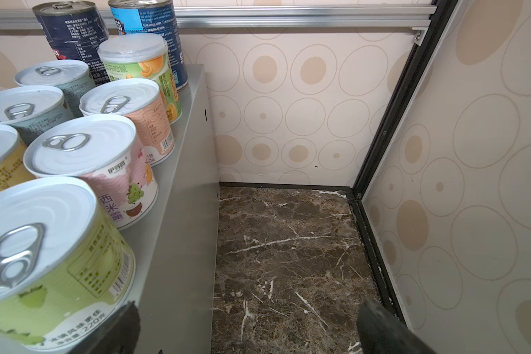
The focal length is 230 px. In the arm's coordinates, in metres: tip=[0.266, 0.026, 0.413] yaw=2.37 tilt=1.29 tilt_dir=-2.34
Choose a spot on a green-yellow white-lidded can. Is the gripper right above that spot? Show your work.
Green-yellow white-lidded can: at (30, 267)
Spot straight below the gripper: below the picture
Offset right in the picture ≈ -0.098 m
Offset up in the picture ≈ 0.018 m
Picture right, in the arm's axes = (cos(yaw), sin(yaw)) = (cos(2.37), sin(2.37)) = (-0.717, 0.697)
Picture up, in the arm's axes = (-sin(yaw), cos(yaw)) = (-0.697, -0.717)
Move = offset right × picture right + offset up × picture up = -0.098 × (-0.717, 0.697) + 0.018 × (-0.697, -0.717) = (0.058, -0.081) m
Goal = tip + move = (0.266, 0.026) + (0.058, -0.081) = (0.324, -0.055) m
Length of the move = √(0.058² + (-0.081)²) = 0.100 m
Lined up (within 0.02 m)? 0.100 ≥ 0.02, so no
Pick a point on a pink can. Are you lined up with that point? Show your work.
Pink can: at (93, 149)
Spot straight below the gripper: below the picture
Offset right in the picture ≈ -0.111 m
Offset up in the picture ≈ 0.103 m
Picture right, in the arm's axes = (cos(yaw), sin(yaw)) = (cos(2.37), sin(2.37)) = (-0.717, 0.697)
Picture up, in the arm's axes = (-sin(yaw), cos(yaw)) = (-0.697, -0.717)
Move = offset right × picture right + offset up × picture up = -0.111 × (-0.717, 0.697) + 0.103 × (-0.697, -0.717) = (0.008, -0.151) m
Goal = tip + move = (0.266, 0.026) + (0.008, -0.151) = (0.274, -0.125) m
Length of the move = √(0.008² + (-0.151)²) = 0.151 m
Lined up (within 0.02 m)? 0.151 ≥ 0.02, so no
